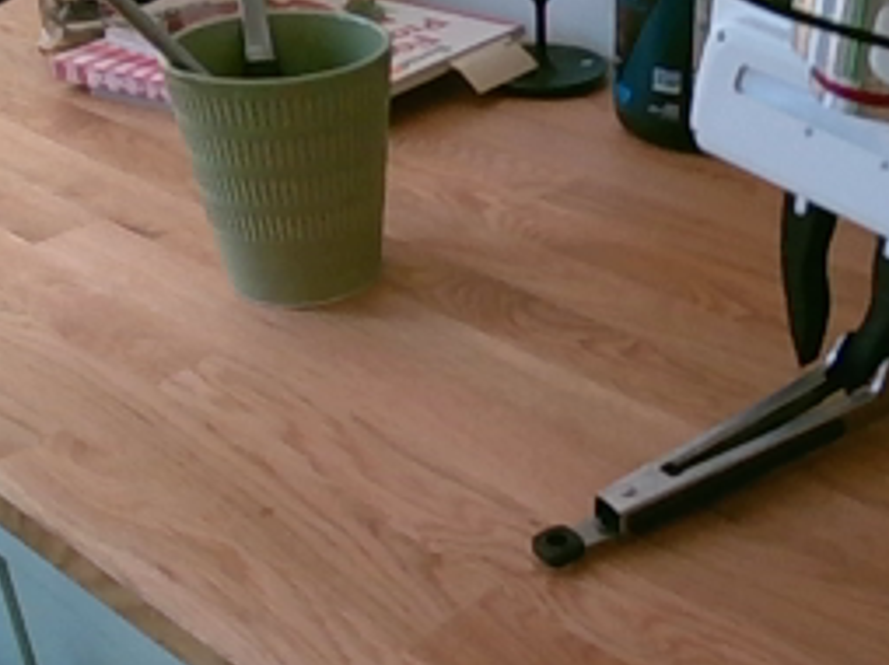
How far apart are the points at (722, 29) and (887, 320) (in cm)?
16.1
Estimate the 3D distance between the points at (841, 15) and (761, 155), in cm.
10.9
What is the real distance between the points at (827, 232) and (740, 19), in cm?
11.3
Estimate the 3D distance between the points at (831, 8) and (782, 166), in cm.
10.3
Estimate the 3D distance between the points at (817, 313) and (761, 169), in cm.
8.4
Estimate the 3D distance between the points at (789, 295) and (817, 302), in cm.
1.6
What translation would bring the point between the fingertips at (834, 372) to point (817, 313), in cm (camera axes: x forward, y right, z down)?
-0.1, -0.9, -3.1
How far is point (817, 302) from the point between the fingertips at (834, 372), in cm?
3.8
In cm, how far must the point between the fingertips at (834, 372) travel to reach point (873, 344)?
4.5
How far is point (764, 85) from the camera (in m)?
0.665
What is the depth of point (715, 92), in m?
0.687
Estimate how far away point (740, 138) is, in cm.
68.6
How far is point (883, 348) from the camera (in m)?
0.672
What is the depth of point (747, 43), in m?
0.660
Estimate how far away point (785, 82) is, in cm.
65.5
